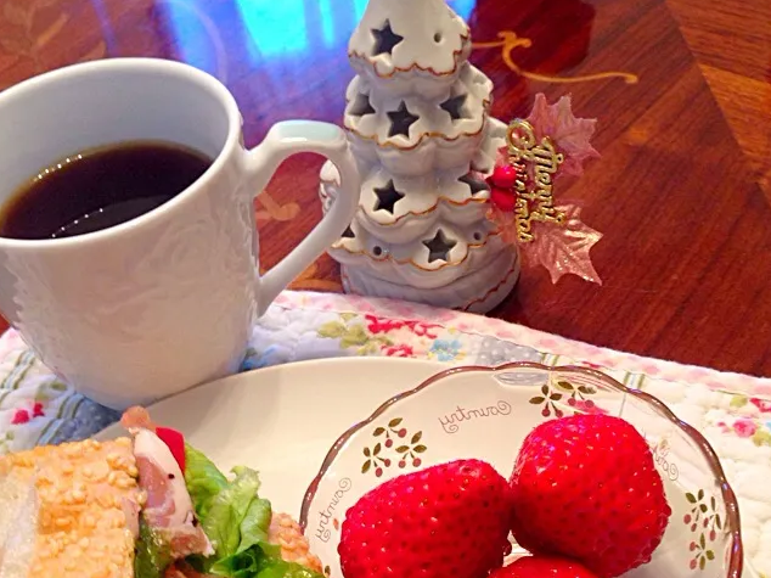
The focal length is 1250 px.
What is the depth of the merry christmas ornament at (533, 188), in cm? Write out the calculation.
Endpoints: (544, 94), (553, 283)
Actual size ≈ 5.4 cm
Size in pixels = √((553 - 544)² + (283 - 94)²) = 189 px
Distance = focal length · actual size / size in pixels = 1250 · 5.4 / 189 = 35.7 cm
